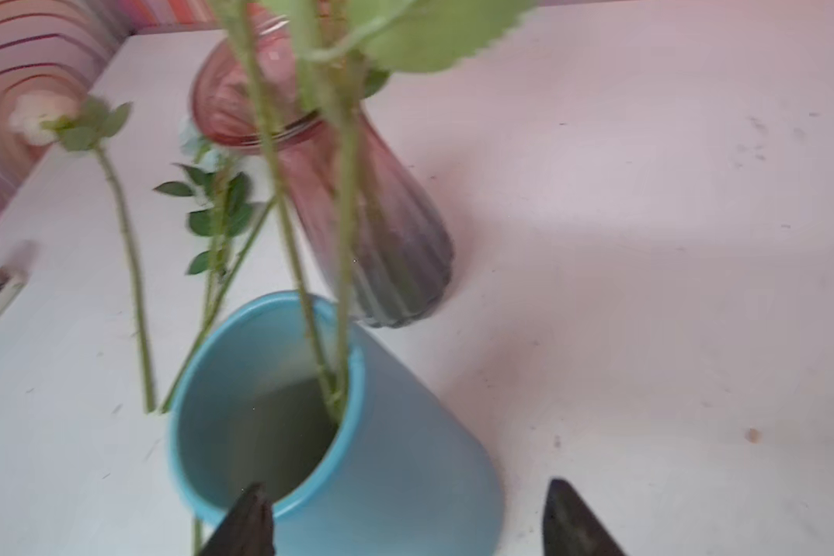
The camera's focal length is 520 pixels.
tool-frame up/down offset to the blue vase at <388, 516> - 8.7 centimetres down
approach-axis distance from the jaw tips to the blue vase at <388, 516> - 6.0 centimetres
